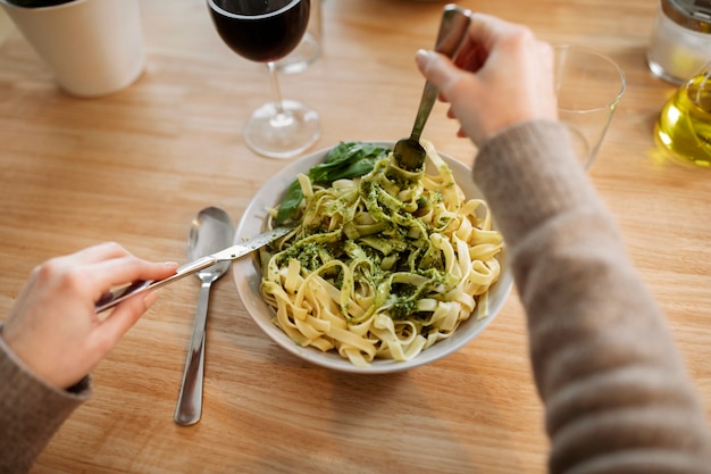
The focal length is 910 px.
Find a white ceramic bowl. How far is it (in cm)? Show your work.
Pixel: (332, 358)
Edges: (236, 240), (488, 322)
Span in pixels = √((488 - 236)² + (322 - 240)²) = 265 px
Physical span ≈ 21.5 cm
Distance from the camera = focal length · physical span / span in pixels = 910 · 21.5 / 265 = 73.8 cm
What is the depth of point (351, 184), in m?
0.807
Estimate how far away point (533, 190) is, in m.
0.597
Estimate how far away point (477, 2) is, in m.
1.048
